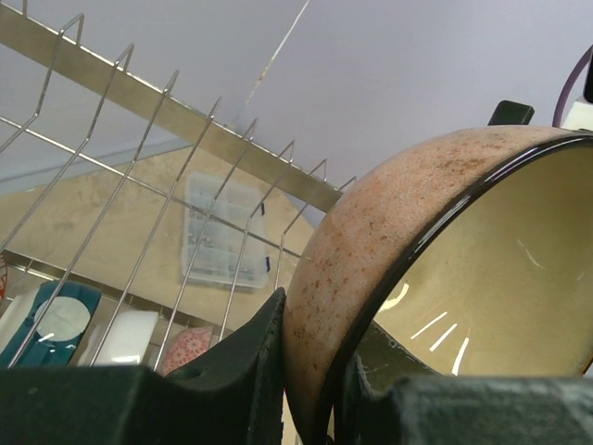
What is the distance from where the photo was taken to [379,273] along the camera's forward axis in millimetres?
78

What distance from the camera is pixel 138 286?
1.927ft

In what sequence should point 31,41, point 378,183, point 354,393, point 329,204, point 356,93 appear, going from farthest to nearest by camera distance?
point 356,93, point 329,204, point 31,41, point 378,183, point 354,393

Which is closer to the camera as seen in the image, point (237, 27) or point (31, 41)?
point (31, 41)

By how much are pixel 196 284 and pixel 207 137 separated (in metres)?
0.381

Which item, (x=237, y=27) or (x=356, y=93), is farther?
(x=356, y=93)

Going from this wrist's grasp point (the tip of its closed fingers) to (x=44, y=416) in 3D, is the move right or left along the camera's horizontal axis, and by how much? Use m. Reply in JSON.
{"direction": "left", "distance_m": 0.029}

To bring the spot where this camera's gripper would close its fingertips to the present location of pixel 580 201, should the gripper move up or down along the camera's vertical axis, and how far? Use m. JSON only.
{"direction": "up", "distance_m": 0.034}

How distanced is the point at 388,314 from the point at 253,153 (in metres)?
0.184

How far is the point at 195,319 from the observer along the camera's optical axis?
0.551m

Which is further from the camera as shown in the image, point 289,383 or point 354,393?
point 289,383

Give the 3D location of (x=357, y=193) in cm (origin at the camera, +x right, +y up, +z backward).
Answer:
(1.6, 0.7, -10.1)

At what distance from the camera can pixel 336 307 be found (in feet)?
0.274

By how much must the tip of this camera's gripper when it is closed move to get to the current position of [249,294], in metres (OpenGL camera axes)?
(-0.085, -0.093, -0.527)

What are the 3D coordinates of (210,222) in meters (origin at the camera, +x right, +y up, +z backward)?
(-0.138, 0.001, -0.669)

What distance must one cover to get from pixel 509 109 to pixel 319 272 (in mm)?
210

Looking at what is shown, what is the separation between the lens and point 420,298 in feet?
0.546

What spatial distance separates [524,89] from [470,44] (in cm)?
11.1

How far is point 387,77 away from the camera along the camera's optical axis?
68.9cm

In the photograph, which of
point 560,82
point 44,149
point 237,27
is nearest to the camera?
point 560,82

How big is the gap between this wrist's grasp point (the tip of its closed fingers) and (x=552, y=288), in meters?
0.094

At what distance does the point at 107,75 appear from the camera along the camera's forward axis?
0.273 m

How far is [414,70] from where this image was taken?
65.8cm

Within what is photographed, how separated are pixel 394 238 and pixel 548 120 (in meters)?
0.626

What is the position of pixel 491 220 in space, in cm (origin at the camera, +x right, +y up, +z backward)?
(7.8, 0.1, -15.1)

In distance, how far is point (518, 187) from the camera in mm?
133

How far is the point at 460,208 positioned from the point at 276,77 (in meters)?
0.805
